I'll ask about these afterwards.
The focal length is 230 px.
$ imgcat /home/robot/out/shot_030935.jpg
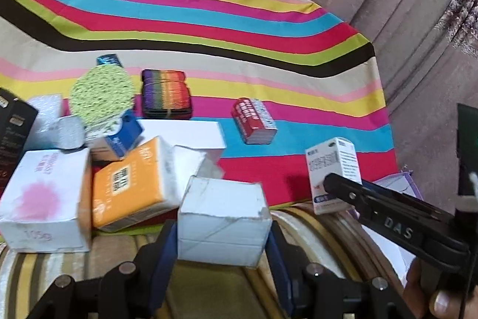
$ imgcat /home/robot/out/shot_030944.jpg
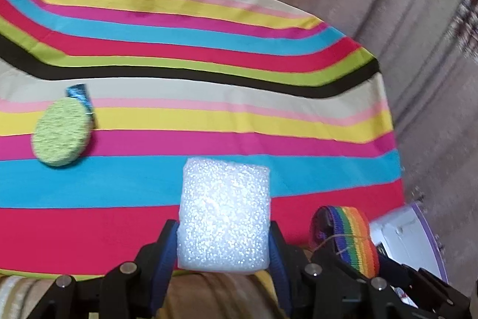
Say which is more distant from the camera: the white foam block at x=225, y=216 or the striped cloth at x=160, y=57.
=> the striped cloth
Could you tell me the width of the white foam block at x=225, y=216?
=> 4.6 centimetres
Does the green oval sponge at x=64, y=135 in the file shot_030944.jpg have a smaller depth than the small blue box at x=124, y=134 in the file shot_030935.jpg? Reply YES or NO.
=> NO
